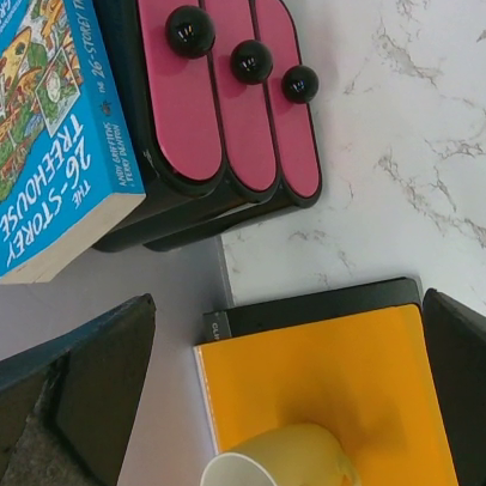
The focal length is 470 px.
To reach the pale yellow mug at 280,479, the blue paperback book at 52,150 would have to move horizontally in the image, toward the right.
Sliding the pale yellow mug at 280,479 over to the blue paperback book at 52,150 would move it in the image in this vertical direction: up.
